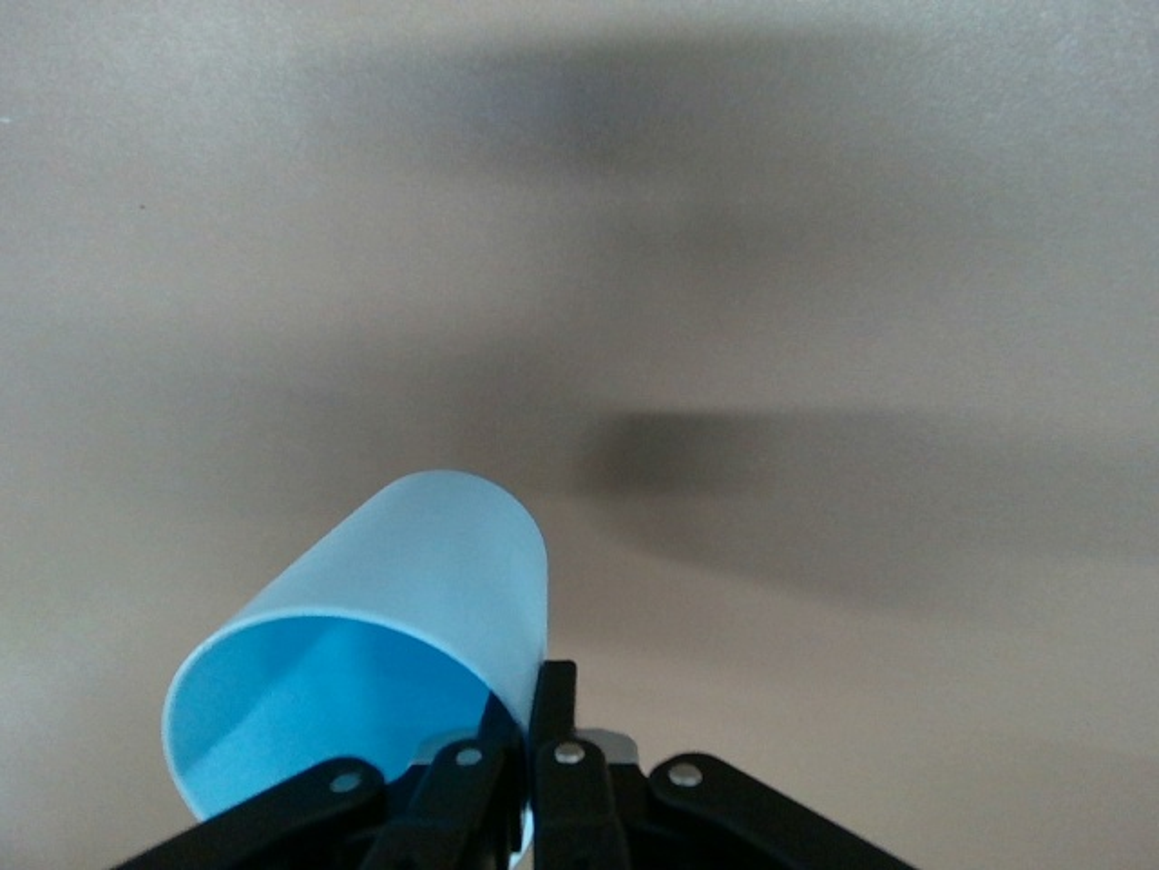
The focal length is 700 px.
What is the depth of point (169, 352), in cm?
28.6
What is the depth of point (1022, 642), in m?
0.240
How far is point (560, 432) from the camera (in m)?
0.252
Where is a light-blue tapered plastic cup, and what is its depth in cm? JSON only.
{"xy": [372, 653], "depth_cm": 20.5}
